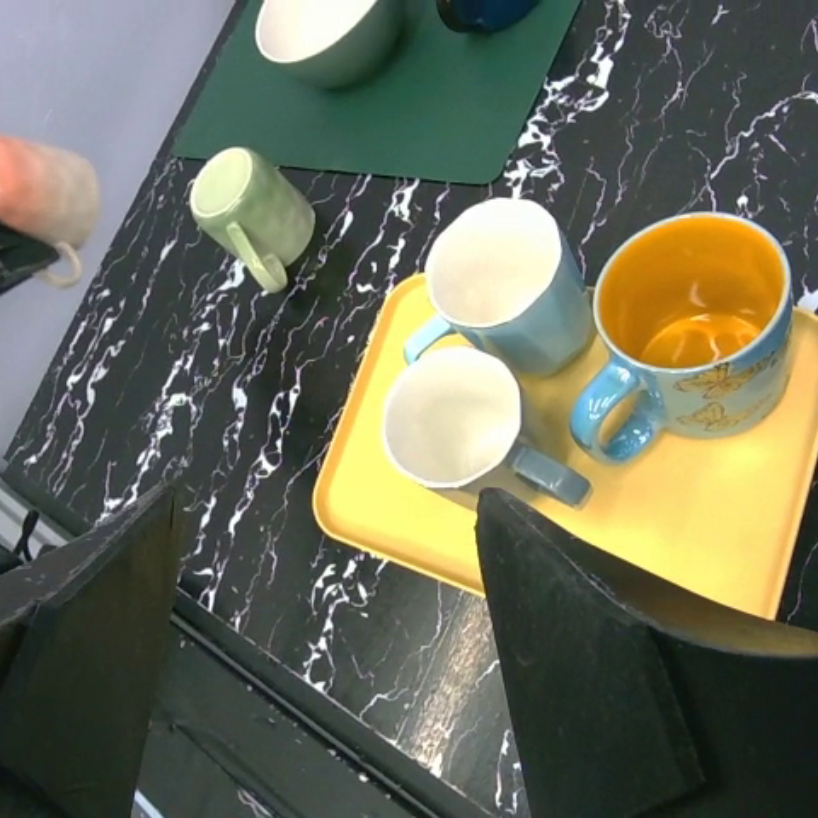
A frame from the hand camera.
how far forward along the gripper's axis is the white mug at pixel (455, 435) relative to the finger tips
[mm]
Answer: Estimated 146 millimetres.
How far left or right of the fingertips is the white mug at pixel (455, 435), in mm?
Answer: 68 millimetres to the right, roughly.
